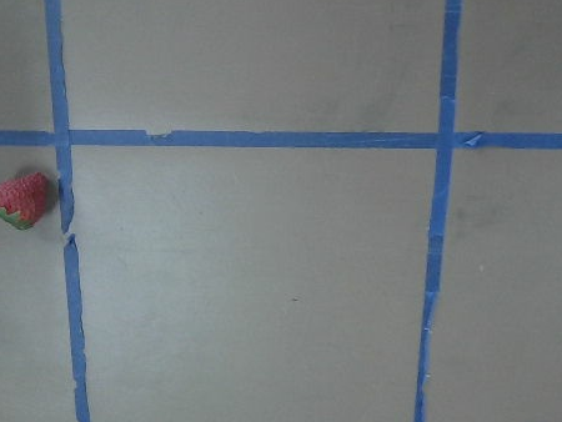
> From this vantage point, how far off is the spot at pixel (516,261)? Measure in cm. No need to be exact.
38 cm from the camera.
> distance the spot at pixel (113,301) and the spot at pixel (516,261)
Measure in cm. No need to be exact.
My estimate is 27 cm.
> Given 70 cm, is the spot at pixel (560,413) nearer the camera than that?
Yes.
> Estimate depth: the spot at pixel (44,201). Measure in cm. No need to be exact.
Depth: 38 cm.
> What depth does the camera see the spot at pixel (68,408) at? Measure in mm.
It's 419 mm away.
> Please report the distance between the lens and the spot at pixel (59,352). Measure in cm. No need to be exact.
Depth: 41 cm.
